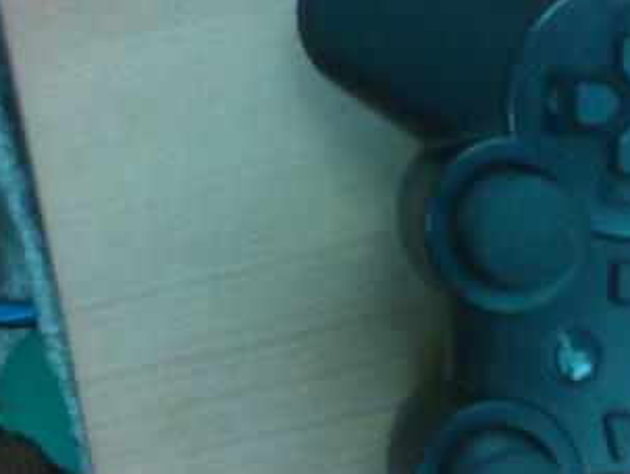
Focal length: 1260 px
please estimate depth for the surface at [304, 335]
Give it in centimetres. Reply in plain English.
The camera depth at the surface at [304, 335] is 22.2 cm.
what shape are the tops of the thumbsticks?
round, like discs
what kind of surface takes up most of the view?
it's a light surface with a wood grain.
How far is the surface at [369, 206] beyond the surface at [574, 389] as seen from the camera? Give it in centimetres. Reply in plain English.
Seen from the camera, the surface at [369, 206] lies further off than the surface at [574, 389] by about 5.2 cm.
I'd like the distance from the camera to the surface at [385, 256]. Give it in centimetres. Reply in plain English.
The range from the camera to the surface at [385, 256] is 22.1 cm.
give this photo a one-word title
controller
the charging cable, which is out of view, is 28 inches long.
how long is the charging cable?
28 inches
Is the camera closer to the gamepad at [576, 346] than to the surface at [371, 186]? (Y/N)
Y
